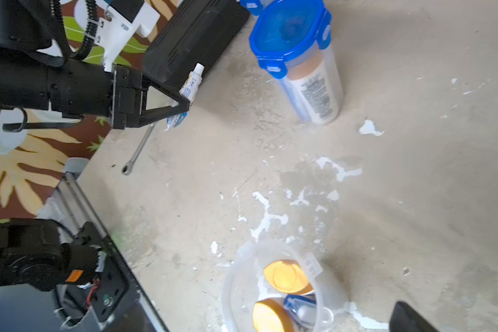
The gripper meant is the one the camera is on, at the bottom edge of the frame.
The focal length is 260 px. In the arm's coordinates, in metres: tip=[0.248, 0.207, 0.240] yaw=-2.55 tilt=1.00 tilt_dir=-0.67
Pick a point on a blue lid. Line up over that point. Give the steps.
Blue lid: pixel (293, 23)
Where the gripper would land: (327, 315)
Error right in the image ~ -0.004 m
Error up in the image ~ 0.253 m
Image right, in the arm's axes = (cos(yaw), sin(yaw)) = (cos(-2.55), sin(-2.55)) = (-0.830, -0.558)
Image up, in the arm's axes = (-sin(yaw), cos(yaw)) = (0.558, -0.830)
Move = error right * image right + error up * image up = -0.004 * (-0.830, -0.558) + 0.253 * (0.558, -0.830) = (0.144, -0.208) m
Target = tip + move = (0.248, 0.207) + (0.144, -0.208) = (0.392, -0.001) m
Distance to move = sqrt(0.144**2 + (-0.208)**2) = 0.253 m
Lined up already (within 0.02 m)? 0.253 >= 0.02, so no
